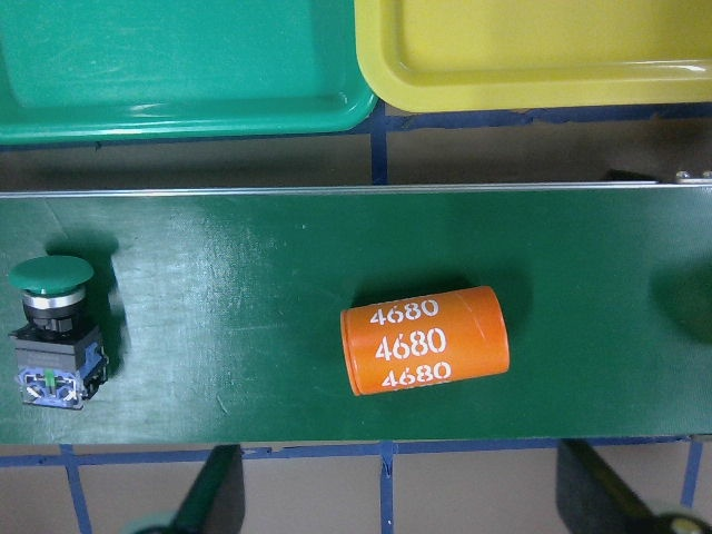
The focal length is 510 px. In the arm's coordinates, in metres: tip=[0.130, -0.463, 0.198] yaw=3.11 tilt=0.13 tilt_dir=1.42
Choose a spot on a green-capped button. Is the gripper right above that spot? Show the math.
Green-capped button: at (50, 275)
Spot straight below the gripper: (386, 347)
Offset right in the image ≈ -0.171 m
Offset up in the image ≈ 0.033 m
Image right, in the arm's axes = (cos(yaw), sin(yaw)) = (cos(3.11), sin(3.11)) = (-1.000, 0.032)
Image up, in the arm's axes = (-sin(yaw), cos(yaw)) = (-0.032, -1.000)
Move = offset right × image right + offset up × image up = -0.171 × (-1.000, 0.032) + 0.033 × (-0.032, -1.000) = (0.170, -0.038) m
Goal = tip + move = (0.130, -0.463) + (0.170, -0.038) = (0.300, -0.501) m
Length of the move = √(0.170² + (-0.038)²) = 0.174 m
Lined up (within 0.02 m)? 0.174 ≥ 0.02, so no
